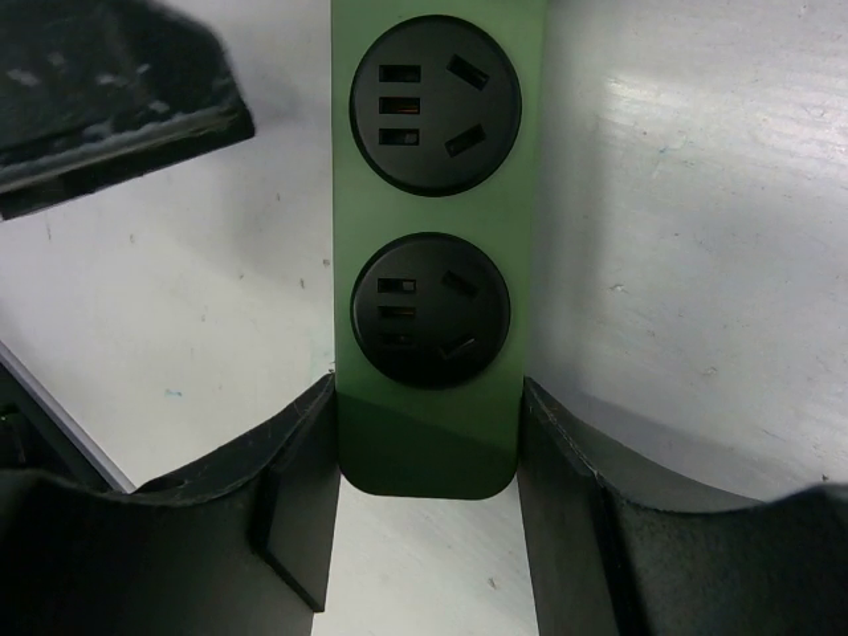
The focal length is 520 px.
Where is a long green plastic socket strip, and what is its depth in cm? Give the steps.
Pixel: (411, 443)
Edge pixels: (334, 249), (530, 249)
Size in the image = 530 - 334 = 196 px
True size ~ 4.4 cm
Distance from the camera = focal length * true size / size in the image = 520 * 4.4 / 196 = 11.7 cm
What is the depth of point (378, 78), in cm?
10.6
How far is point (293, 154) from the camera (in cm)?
18.6
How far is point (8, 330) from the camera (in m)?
0.375
